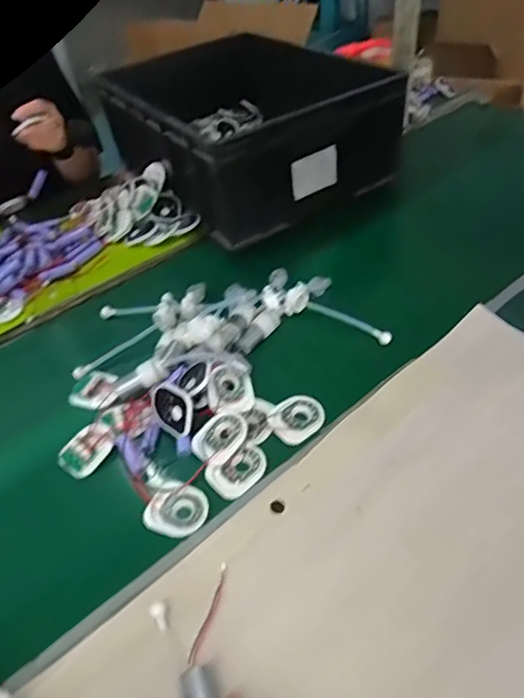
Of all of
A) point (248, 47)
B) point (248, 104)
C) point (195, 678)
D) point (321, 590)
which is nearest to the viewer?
point (195, 678)

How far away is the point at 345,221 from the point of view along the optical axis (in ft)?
2.852

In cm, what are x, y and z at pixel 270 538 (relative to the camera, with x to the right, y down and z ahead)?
(0.8, 16.6, 45.2)

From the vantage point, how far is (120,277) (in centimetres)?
77.4

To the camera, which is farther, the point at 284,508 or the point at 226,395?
the point at 226,395

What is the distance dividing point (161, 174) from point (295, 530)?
2.222 feet

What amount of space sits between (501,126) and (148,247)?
78.4 cm

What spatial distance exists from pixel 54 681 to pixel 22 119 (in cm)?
79.0

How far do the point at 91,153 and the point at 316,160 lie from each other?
20.40 inches

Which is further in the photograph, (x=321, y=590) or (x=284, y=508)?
(x=284, y=508)

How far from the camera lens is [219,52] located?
3.467 ft

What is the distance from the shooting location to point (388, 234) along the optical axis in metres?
0.910

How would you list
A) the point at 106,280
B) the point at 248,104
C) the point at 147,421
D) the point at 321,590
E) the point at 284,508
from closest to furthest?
the point at 321,590 < the point at 284,508 < the point at 147,421 < the point at 106,280 < the point at 248,104

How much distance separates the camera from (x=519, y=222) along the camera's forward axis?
115.9 cm

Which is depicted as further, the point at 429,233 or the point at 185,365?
the point at 429,233

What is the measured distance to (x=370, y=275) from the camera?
2.987 feet

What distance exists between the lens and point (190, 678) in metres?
0.373

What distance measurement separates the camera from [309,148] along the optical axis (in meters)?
0.771

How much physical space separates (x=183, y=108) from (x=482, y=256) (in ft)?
2.640

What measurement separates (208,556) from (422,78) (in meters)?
1.203

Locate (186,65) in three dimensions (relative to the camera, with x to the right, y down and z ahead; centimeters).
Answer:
(-16.1, -60.3, 109.4)

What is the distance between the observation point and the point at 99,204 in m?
0.899

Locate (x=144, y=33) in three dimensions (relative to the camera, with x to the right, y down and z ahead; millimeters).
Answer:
(-486, -1311, 2139)
